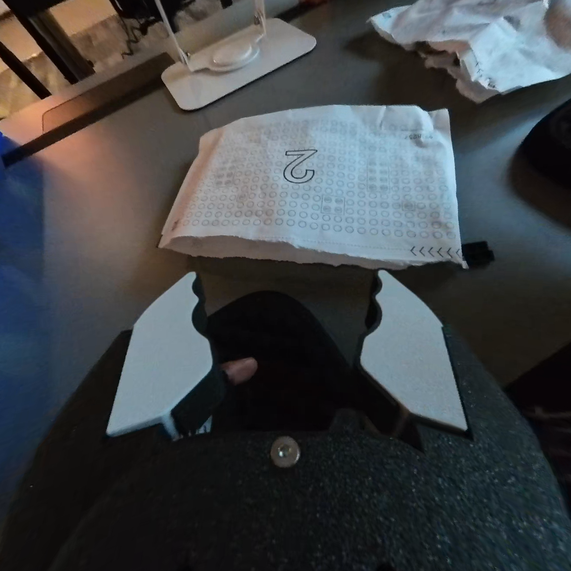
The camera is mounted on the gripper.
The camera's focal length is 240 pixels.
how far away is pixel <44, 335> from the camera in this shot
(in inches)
roughly 8.6 inches
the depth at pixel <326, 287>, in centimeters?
roughly 18.6 centimeters
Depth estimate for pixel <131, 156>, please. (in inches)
roughly 12.6 inches
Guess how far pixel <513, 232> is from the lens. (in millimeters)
roughly 175 millimeters
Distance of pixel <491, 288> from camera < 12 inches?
yes
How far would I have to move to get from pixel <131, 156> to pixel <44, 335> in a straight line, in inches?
roughly 9.5 inches
